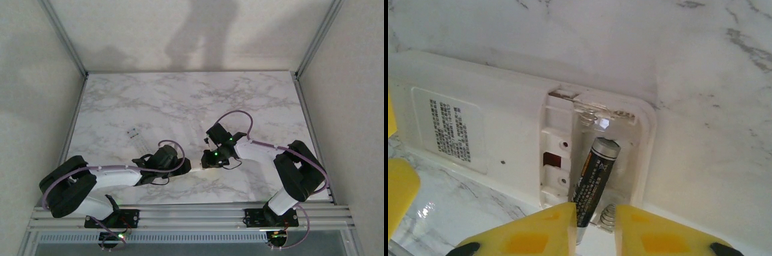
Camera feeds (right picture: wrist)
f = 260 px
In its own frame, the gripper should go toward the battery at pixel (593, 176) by 0.001 m left and 0.015 m up.
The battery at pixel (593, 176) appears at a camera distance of 0.089 m.
